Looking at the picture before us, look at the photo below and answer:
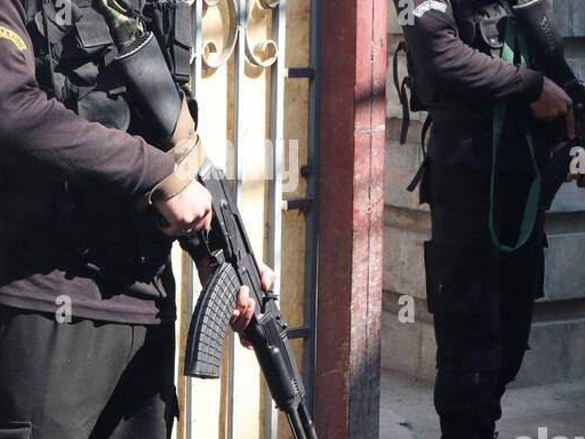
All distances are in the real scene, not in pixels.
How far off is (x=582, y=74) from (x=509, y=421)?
151 centimetres

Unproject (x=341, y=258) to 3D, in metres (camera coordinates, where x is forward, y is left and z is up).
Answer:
(3.86, -0.12, -0.09)

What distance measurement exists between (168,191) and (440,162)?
1.93m

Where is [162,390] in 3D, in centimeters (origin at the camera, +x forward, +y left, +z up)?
(316, 26, -34)

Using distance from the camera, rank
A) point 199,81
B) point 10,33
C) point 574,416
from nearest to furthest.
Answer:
point 10,33 < point 199,81 < point 574,416

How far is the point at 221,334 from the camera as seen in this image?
10.3ft

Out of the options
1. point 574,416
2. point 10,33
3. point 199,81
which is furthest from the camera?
point 574,416

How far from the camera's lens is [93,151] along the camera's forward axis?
9.31ft

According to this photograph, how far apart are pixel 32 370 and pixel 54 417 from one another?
95 millimetres

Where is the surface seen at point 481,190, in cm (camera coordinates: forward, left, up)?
(466, -55, 8)

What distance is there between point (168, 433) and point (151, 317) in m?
0.28

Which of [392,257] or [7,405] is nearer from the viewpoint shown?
[7,405]

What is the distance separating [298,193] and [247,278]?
689mm

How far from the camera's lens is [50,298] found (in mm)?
2922

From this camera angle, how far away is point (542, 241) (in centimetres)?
488

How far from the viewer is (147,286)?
308cm

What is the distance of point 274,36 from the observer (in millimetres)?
3790

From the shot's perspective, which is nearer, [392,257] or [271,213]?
[271,213]

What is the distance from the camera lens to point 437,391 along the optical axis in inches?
191

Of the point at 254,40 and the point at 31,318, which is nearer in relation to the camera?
the point at 31,318

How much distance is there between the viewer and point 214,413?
3747mm

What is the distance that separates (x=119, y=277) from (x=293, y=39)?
3.43ft

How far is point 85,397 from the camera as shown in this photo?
2972 mm
